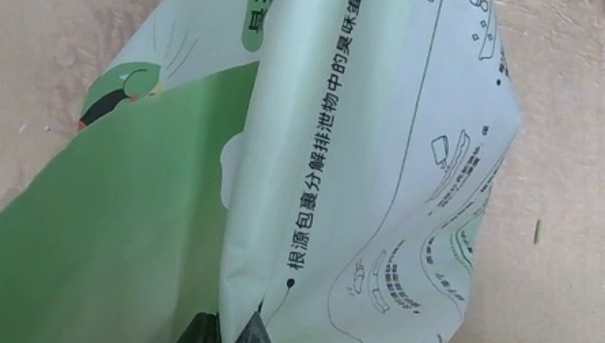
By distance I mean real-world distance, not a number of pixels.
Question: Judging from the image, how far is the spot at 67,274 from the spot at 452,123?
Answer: 11.8 centimetres

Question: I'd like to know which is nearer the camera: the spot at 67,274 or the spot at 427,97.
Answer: the spot at 67,274

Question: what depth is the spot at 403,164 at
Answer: 17.1 centimetres

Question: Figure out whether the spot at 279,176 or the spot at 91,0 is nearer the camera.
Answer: the spot at 279,176

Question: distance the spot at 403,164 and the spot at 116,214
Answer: 8.3 centimetres

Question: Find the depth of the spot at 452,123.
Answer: 18.1 centimetres

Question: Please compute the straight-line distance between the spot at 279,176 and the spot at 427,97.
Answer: 6.1 centimetres

